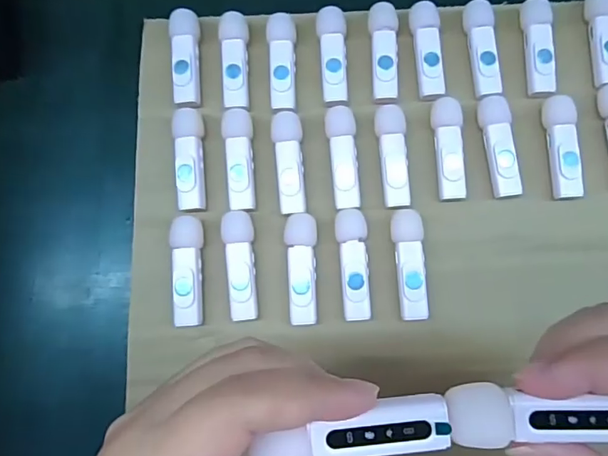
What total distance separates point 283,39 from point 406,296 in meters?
0.18

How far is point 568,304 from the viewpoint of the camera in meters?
0.29

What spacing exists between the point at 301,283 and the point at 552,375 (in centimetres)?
15.6

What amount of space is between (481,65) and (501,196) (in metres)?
0.08

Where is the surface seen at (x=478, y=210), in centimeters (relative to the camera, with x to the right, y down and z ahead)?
(10.9, -1.1, 30.1)

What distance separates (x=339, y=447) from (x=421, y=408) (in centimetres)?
2.8

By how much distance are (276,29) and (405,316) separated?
19.8 cm

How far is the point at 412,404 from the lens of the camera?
16.0 centimetres

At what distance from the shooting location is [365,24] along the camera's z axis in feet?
1.02

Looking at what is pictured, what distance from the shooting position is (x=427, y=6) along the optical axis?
0.31m

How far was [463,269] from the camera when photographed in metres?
0.30

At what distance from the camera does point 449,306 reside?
297 mm

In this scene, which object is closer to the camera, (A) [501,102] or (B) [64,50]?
(A) [501,102]

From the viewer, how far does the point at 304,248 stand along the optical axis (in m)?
0.29

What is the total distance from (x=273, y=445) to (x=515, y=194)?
0.21m

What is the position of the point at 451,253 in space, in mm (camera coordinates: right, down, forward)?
(91, 16, 300)

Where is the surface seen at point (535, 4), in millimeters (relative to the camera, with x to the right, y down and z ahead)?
(149, -144, 302)

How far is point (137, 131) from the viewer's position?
0.32 metres

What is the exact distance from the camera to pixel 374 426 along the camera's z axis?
15.8cm

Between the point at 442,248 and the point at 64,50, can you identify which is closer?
the point at 442,248

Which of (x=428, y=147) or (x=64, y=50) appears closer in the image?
(x=428, y=147)
